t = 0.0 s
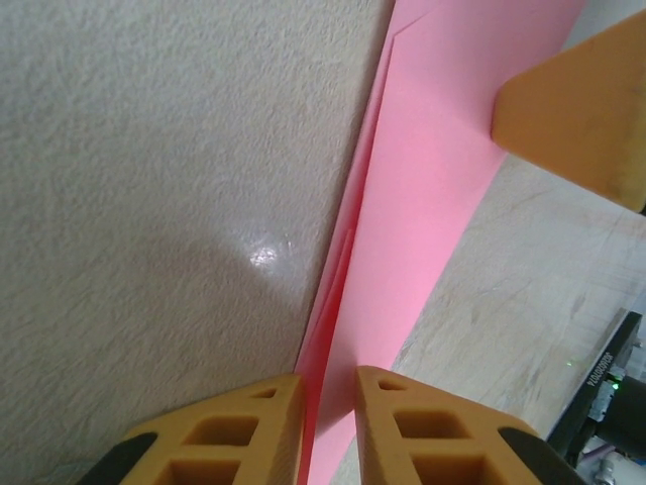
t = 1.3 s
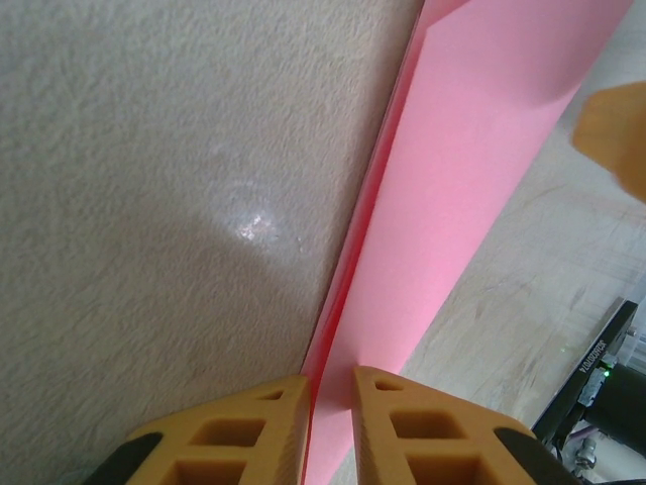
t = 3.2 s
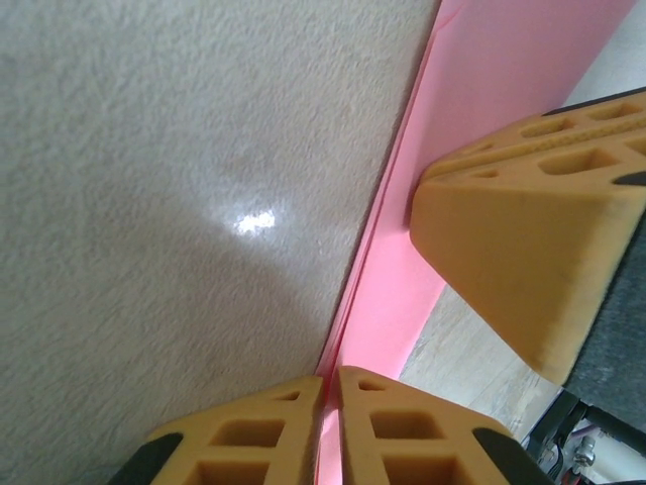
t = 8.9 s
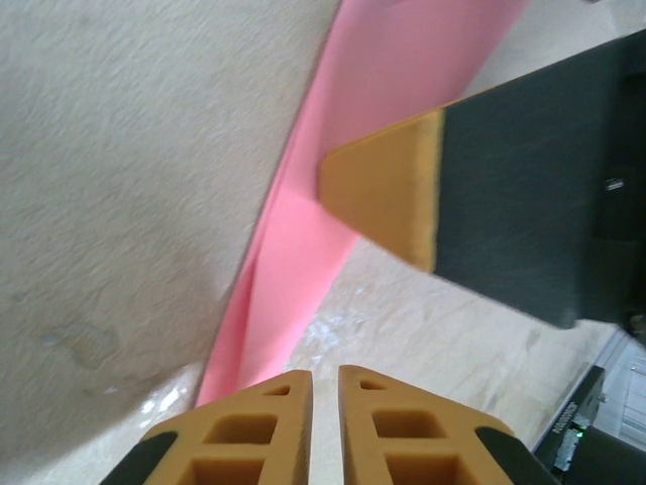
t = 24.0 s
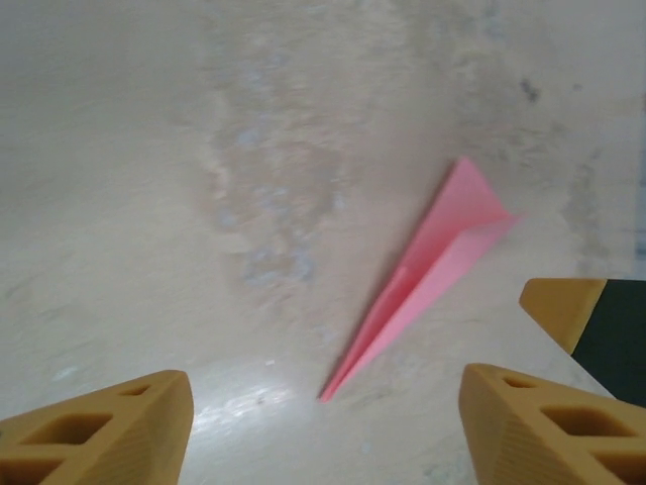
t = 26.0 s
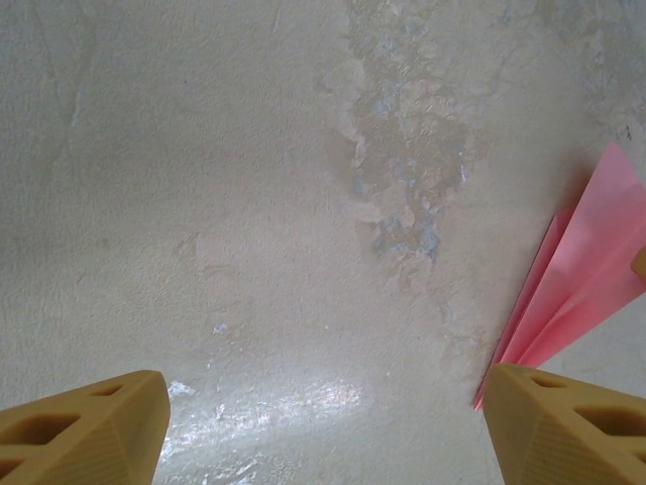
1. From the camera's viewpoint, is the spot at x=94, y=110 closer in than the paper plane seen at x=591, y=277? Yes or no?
yes
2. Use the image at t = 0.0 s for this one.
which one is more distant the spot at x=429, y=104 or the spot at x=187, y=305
the spot at x=429, y=104
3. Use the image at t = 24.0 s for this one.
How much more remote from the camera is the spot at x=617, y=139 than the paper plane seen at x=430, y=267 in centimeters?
approx. 20.6 cm
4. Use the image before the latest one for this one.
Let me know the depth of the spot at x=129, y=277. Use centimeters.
approx. 16.4 cm
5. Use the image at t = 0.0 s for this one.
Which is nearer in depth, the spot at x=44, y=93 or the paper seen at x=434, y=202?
the spot at x=44, y=93
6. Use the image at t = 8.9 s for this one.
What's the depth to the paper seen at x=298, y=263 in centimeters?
approx. 11.6 cm
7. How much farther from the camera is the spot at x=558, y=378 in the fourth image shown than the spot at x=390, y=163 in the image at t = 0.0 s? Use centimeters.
25.2 cm
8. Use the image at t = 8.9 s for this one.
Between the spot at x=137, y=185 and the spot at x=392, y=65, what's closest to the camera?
the spot at x=137, y=185
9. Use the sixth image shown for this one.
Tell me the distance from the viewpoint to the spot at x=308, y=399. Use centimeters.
approx. 18.2 cm
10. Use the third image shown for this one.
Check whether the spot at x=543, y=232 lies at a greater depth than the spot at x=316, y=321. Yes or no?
no
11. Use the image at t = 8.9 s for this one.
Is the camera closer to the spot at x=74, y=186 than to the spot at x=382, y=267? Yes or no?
yes
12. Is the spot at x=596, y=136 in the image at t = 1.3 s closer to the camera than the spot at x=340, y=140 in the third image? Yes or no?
no
